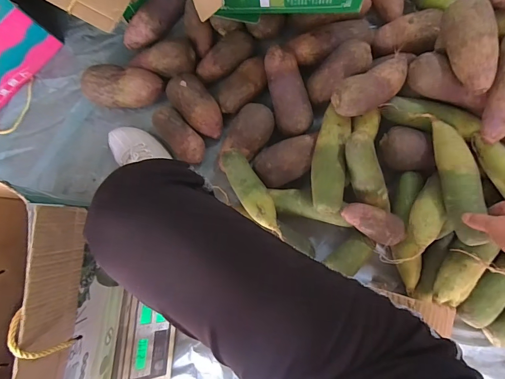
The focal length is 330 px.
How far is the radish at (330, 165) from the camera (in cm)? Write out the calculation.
Endpoints: (331, 104), (318, 211)
True size ≈ 19.9 cm
Apparent size = sqrt((331 - 318)^2 + (211 - 104)^2) = 108 px
Depth = focal length * true size / apparent size = 330 * 19.9 / 108 = 60.8 cm
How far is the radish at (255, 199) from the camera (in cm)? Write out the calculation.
Endpoints: (226, 151), (281, 239)
True size ≈ 19.4 cm
Apparent size = sqrt((281 - 226)^2 + (239 - 151)^2) = 104 px
Depth = focal length * true size / apparent size = 330 * 19.4 / 104 = 61.6 cm
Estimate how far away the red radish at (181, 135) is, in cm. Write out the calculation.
Endpoints: (154, 111), (201, 161)
True size ≈ 14.1 cm
Apparent size = sqrt((201 - 154)^2 + (161 - 111)^2) = 69 px
Depth = focal length * true size / apparent size = 330 * 14.1 / 69 = 67.4 cm
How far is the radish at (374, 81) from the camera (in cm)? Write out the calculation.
Endpoints: (331, 103), (408, 65)
True size ≈ 15.0 cm
Apparent size = sqrt((408 - 331)^2 + (103 - 65)^2) = 86 px
Depth = focal length * true size / apparent size = 330 * 15.0 / 86 = 57.6 cm
